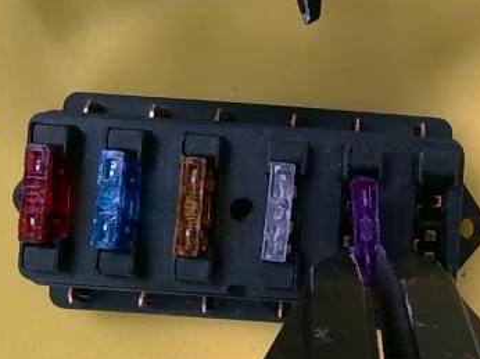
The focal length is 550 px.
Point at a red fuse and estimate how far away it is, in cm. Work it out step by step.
Position in the image: (43, 225)
Edge pixels: (42, 242), (48, 146)
Apparent size = sqrt((48 - 42)^2 + (242 - 146)^2) = 96 px
Actual size ≈ 2.0 cm
Depth = focal length * actual size / apparent size = 550 * 2.0 / 96 = 11.5 cm
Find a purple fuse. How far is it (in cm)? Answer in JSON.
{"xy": [364, 187], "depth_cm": 11.2}
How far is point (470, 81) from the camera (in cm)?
13.9
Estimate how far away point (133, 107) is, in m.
0.129
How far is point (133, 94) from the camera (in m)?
0.140
